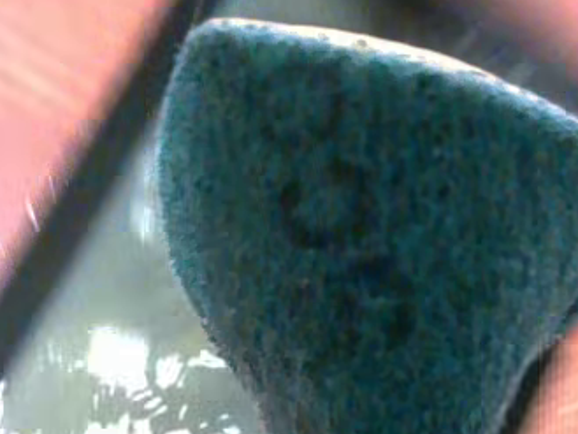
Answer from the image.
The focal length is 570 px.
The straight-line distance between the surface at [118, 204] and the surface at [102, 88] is 5 centimetres.
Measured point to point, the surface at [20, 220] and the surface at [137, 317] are 6 centimetres apart.
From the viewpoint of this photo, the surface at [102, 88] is 23 centimetres away.
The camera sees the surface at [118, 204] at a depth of 23 centimetres.
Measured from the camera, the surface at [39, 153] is 23 centimetres away.
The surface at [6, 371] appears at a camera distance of 23 centimetres.
